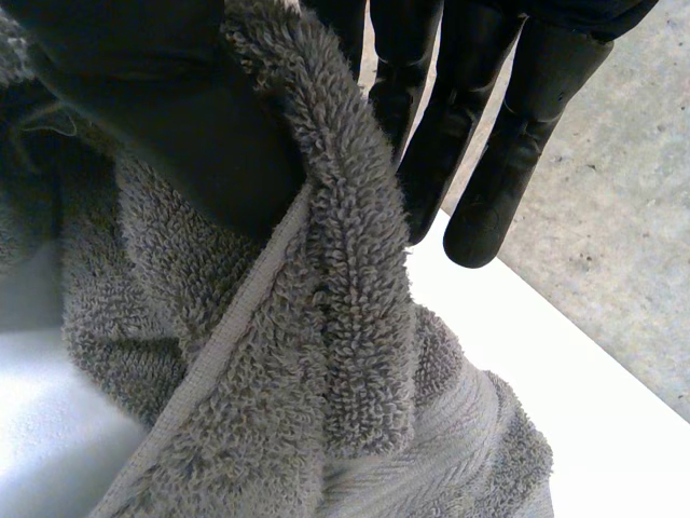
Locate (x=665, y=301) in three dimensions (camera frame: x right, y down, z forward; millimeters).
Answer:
(394, 56, 511)

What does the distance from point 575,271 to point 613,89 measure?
0.229 meters

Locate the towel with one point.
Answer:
(325, 357)

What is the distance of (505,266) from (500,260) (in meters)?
0.023

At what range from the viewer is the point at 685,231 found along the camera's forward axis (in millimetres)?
491

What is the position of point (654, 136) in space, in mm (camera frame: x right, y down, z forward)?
(369, -140, 494)

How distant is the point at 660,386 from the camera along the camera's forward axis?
0.525 meters

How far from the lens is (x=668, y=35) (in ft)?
1.563

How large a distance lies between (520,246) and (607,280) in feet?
0.374

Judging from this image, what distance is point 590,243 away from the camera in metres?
0.546

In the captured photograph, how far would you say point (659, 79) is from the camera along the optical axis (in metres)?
0.486

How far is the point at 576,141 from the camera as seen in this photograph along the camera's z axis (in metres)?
0.539

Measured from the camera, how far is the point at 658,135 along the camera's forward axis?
1.618ft

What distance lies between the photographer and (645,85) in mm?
493

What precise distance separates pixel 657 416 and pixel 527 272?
0.220 m
